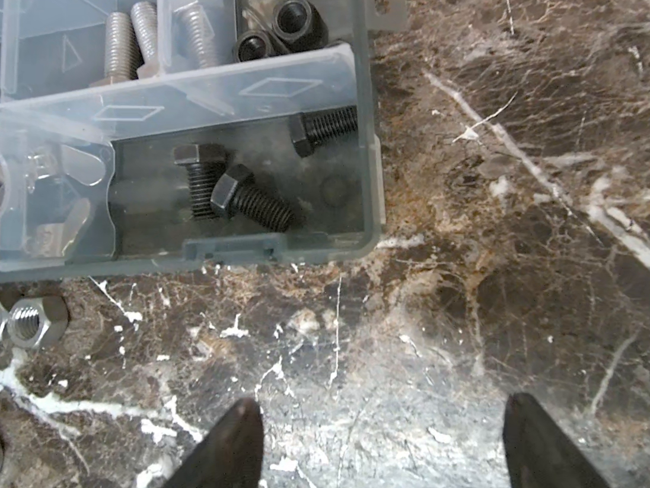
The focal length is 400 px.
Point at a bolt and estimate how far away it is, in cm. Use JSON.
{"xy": [201, 157], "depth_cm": 18.2}
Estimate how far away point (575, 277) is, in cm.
17.0
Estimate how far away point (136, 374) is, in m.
0.20
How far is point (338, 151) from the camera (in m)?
0.19
